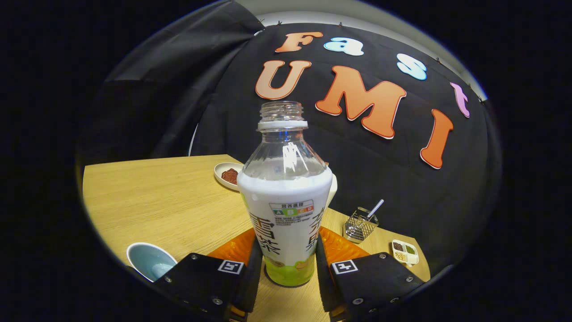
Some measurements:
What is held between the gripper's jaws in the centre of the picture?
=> A plastic drink bottle
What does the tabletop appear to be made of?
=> It appears to be made of light-coloured wood.
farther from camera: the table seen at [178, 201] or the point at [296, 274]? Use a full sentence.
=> Depth comparison of the table seen at [178, 201] and the point at [296, 274]: the farther is the table seen at [178, 201].
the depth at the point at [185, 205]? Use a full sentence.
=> Relative to the camera, the point at [185, 205] sits at a depth of 270 millimetres.
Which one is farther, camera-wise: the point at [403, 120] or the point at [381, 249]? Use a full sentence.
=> Looking at the point at [403, 120] and the point at [381, 249], the one further back is the point at [403, 120].
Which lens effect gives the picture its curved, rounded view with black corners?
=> Fisheye
